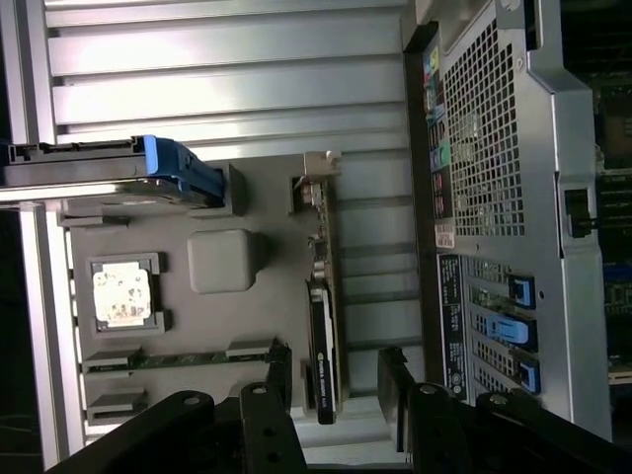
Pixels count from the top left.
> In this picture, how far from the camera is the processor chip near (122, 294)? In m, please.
Approximately 0.302 meters
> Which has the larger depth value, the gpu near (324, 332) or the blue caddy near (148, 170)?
The gpu
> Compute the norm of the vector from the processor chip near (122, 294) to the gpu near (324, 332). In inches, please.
Approximately 6.6 inches
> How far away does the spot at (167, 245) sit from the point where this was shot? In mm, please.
Approximately 319 millimeters
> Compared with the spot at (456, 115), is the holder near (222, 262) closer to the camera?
Yes
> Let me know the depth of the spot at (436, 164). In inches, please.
Approximately 11.6 inches
